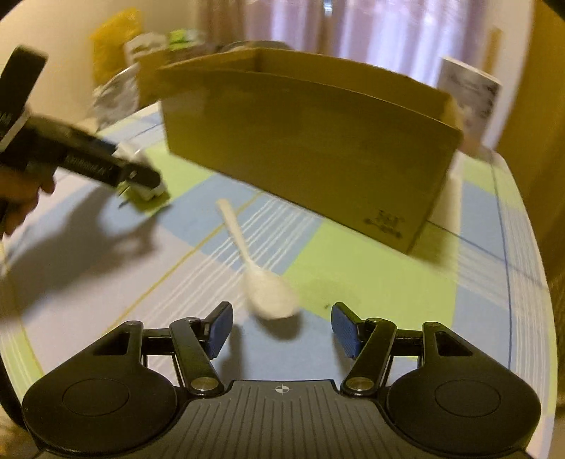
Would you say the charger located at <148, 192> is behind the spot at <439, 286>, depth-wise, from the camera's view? Yes
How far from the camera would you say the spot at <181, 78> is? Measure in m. 0.237
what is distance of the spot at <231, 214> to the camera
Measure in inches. 10.0
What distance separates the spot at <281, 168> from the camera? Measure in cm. 25.0
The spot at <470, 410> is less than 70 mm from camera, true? Yes
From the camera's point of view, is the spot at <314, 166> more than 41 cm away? No
